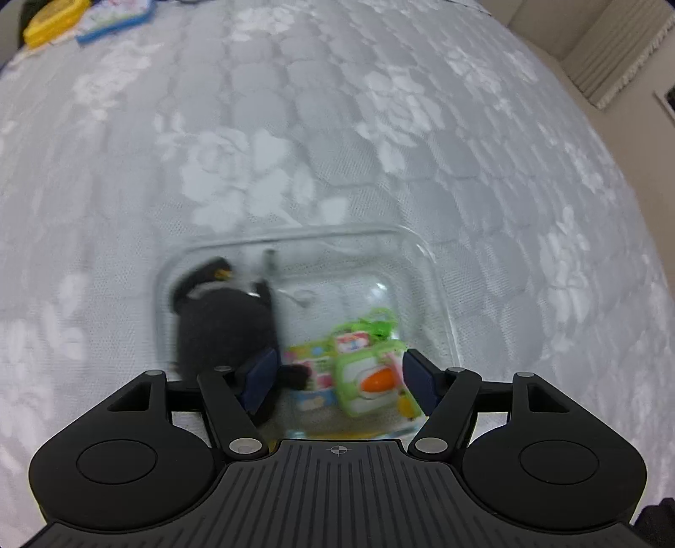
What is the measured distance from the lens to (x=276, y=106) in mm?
300

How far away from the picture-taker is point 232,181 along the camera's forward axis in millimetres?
258

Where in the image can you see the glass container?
(431, 272)

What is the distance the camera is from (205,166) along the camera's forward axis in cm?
25.7

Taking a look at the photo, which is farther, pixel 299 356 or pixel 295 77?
pixel 295 77

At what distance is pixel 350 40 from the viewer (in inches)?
15.14

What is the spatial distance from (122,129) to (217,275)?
0.769 feet

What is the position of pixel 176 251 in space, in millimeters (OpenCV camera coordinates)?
(-127, -21, 226)

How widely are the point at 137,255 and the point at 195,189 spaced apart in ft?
0.25

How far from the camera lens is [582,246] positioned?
33.9 cm

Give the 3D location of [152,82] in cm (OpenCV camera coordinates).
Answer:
(-22.6, -23.9, 28.1)

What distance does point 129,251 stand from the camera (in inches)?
8.49

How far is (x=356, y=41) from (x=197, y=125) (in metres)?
0.30

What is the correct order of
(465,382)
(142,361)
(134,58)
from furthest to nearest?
1. (134,58)
2. (142,361)
3. (465,382)

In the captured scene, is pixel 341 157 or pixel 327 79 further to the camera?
pixel 327 79

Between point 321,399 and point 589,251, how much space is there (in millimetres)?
410

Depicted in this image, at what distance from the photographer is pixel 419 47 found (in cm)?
42.5

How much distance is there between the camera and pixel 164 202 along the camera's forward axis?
237 mm
